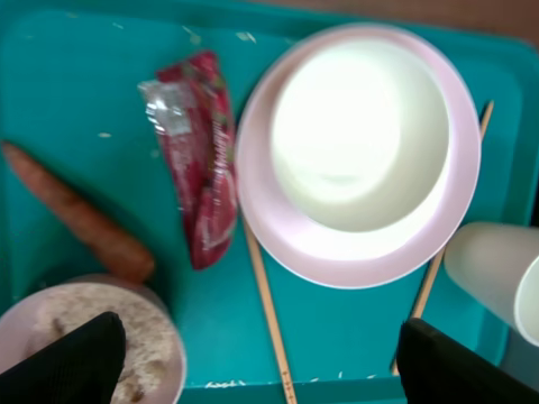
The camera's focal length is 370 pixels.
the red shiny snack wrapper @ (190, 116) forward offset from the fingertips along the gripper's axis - 17.3 centimeters.
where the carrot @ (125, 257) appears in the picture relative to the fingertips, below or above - Above.
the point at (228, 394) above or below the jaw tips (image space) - Below.
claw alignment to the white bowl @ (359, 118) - Right: 7.0 centimeters and up: 1.1 centimeters.
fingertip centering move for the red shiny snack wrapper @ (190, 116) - Left: 4.8 centimeters and up: 1.7 centimeters.
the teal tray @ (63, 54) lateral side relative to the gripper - Left.
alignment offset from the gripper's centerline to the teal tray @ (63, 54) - Left: 12.8 centimeters and up: 5.6 centimeters.
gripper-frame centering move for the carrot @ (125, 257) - Left: 8.9 centimeters and down: 6.4 centimeters.
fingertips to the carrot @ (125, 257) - 16.7 centimeters.
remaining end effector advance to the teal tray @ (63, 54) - 18.0 centimeters.
